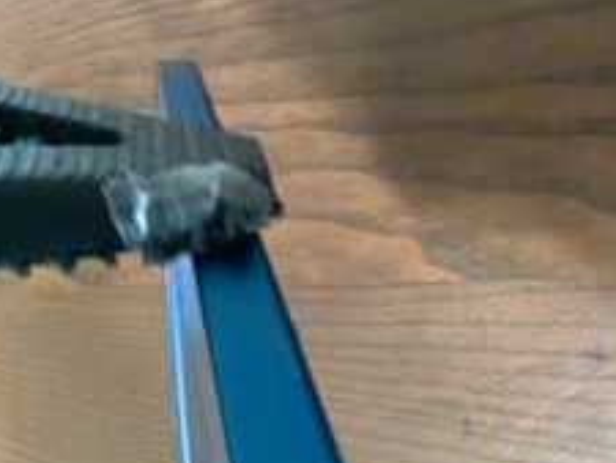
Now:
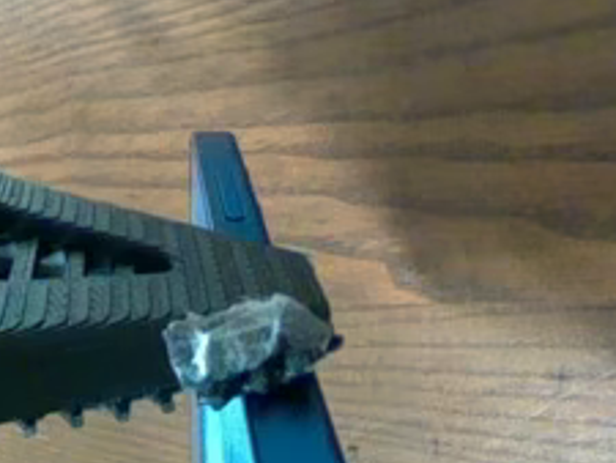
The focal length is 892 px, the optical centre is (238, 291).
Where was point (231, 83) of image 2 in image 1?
[260, 57]
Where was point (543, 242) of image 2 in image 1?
[581, 219]
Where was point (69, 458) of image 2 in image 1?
[90, 436]
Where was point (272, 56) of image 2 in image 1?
[301, 29]
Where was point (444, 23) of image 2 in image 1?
out of view
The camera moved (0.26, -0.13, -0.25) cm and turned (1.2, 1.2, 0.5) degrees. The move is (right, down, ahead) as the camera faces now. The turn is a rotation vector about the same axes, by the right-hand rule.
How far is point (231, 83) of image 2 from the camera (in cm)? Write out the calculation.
In image 1: (260, 57)
Lens distortion: small
Without the rotation = (260, 57) rotated by (-1.2, -1.2, -0.5) degrees = (239, 77)
Shift in x = 239 - 231 = 8 px, too small to triangulate
Depth ~ 28.0 cm
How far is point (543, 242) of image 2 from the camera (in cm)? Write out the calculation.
In image 1: (581, 219)
Lens distortion: small
Without the rotation = (581, 219) rotated by (-1.2, -1.2, -0.5) degrees = (559, 235)
Shift in x = 559 - 543 = 16 px
Pixels from centre = 559 - 238 = 321 px
Depth = (focal length * move right - pixels from centre * move ahead) / shift = (892 * 0.26 - 321 * (-0.25)) / 16 = (231.92 - (-80.25)) / 16 = 312.17 / 16 = 19.5 cm
